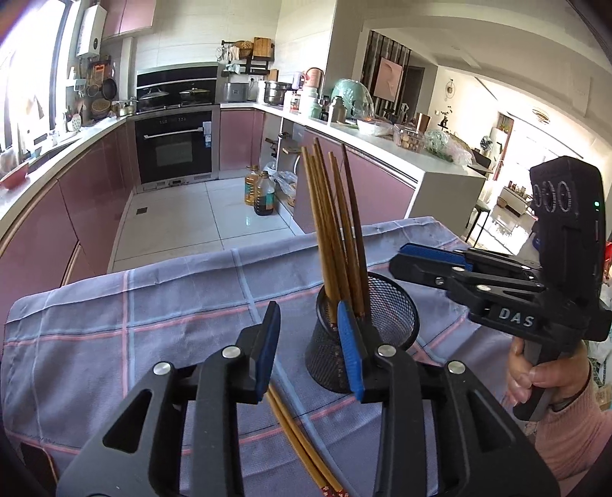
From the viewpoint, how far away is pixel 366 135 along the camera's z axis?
0.948 meters

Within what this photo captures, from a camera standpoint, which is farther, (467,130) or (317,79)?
(467,130)

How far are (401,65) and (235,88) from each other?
2.761 m

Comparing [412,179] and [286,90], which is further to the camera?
[286,90]

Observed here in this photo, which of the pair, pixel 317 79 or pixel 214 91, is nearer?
pixel 317 79

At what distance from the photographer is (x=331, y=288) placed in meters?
0.183

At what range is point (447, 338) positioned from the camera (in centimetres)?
26.0

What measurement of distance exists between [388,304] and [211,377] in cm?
18.1

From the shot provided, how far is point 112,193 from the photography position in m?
1.187

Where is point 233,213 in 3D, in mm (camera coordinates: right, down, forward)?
(-577, -261, 1747)

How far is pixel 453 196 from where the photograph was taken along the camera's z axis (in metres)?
0.787

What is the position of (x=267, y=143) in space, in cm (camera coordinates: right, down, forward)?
(-33.8, -86.9, 180.6)

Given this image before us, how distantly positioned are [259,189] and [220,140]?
31.02 inches

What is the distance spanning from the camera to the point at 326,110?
1.242 metres

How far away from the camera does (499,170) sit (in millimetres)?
4282

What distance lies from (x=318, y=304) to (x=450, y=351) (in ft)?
0.687

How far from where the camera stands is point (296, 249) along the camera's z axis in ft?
1.160
